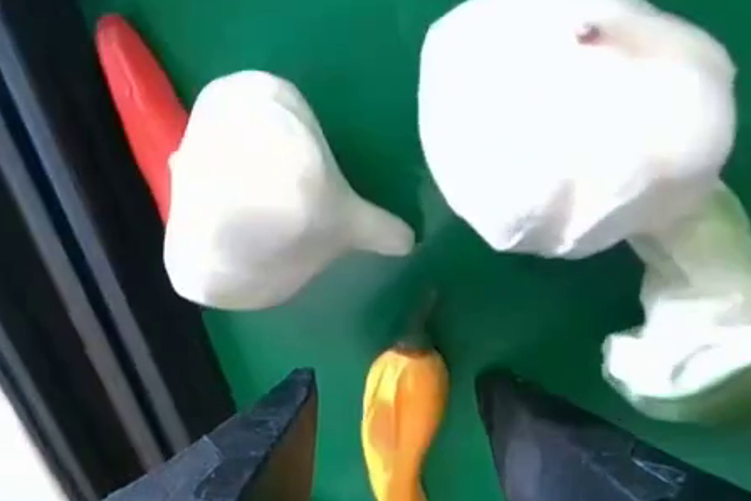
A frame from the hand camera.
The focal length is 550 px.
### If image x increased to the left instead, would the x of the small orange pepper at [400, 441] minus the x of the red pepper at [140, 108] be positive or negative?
negative

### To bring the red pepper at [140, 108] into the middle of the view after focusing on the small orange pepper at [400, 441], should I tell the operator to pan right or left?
left

